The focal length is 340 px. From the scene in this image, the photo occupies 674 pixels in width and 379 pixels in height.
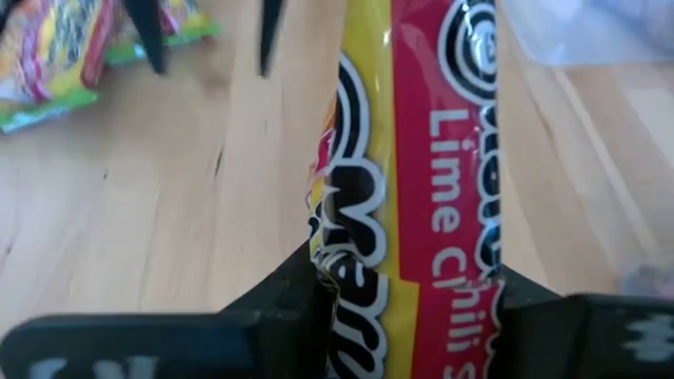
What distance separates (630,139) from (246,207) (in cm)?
33.1

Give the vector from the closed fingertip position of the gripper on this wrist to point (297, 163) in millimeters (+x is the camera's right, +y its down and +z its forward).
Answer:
(-42, -39, 166)

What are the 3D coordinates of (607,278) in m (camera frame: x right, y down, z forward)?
(0.189, 0.062, 0.239)

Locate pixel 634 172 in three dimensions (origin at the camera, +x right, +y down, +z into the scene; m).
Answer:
(0.246, -0.014, 0.283)

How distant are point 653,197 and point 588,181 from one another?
0.050 meters

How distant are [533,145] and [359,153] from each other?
0.282 metres

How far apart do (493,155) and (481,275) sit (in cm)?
2.1

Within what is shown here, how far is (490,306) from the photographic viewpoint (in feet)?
0.198

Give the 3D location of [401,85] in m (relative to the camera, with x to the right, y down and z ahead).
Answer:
(0.011, -0.018, 0.060)

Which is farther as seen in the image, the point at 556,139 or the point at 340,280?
the point at 556,139

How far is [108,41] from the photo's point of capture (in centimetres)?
28.3

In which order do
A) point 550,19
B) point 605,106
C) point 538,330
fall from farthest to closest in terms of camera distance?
point 550,19
point 605,106
point 538,330

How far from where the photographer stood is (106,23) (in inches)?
10.85

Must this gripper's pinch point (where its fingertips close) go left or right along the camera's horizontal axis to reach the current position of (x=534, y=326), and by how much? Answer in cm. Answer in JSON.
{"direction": "right", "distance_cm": 1.8}

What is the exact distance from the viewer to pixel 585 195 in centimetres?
27.1

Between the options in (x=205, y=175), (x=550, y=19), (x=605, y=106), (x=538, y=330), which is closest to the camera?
(x=538, y=330)

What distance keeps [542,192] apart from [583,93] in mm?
129

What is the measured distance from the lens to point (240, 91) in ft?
1.013

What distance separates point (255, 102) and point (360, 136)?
10.24 inches

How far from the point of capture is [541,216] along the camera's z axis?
0.853 feet

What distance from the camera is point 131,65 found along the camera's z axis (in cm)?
31.8

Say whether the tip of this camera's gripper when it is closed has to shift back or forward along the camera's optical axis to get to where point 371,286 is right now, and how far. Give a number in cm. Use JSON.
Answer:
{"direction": "back", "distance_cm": 4.7}

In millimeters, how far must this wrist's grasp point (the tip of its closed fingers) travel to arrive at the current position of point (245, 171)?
183

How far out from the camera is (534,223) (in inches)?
10.12

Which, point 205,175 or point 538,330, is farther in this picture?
point 205,175

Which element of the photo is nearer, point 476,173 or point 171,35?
point 476,173

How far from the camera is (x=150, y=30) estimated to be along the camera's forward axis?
0.542ft
